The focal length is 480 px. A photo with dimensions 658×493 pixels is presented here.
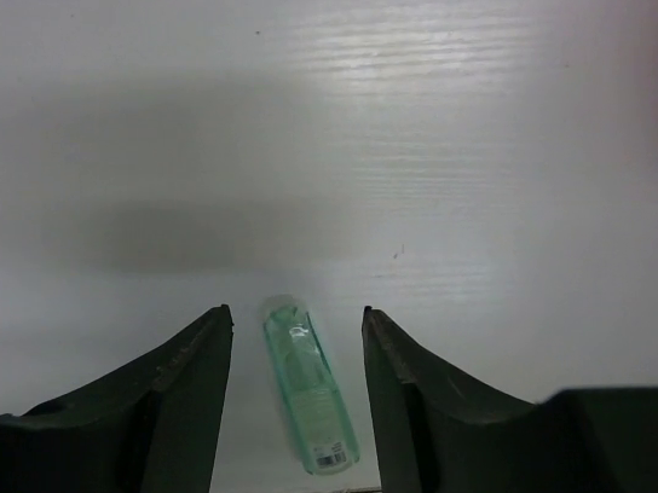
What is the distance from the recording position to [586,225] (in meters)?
0.205

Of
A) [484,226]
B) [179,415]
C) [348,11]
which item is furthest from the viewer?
[484,226]

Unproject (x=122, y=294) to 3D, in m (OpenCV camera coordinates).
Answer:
(-0.086, 0.020, 0.194)

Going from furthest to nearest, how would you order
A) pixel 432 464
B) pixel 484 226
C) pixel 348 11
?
pixel 484 226 → pixel 348 11 → pixel 432 464

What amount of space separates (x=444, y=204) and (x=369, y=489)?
0.148 metres

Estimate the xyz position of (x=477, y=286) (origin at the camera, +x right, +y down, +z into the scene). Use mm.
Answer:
(65, 18, 208)

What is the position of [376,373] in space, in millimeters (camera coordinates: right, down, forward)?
(12, 31, 115)

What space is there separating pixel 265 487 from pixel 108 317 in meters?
0.113

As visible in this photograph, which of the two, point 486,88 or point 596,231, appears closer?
point 486,88

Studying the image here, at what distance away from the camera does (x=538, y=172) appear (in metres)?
0.196

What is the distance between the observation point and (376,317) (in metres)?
0.132

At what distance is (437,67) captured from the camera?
181mm

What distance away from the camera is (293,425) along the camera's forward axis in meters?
0.209

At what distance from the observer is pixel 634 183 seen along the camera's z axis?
20.2cm

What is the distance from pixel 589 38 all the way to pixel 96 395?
8.01 inches

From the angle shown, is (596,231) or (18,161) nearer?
(18,161)

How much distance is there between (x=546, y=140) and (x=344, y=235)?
0.090 meters

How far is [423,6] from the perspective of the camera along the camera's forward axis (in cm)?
17.5

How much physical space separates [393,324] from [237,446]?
135mm

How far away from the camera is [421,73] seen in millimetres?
181

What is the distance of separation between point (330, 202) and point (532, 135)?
85 mm

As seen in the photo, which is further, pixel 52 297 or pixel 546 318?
pixel 546 318

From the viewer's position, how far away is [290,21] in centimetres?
17.2
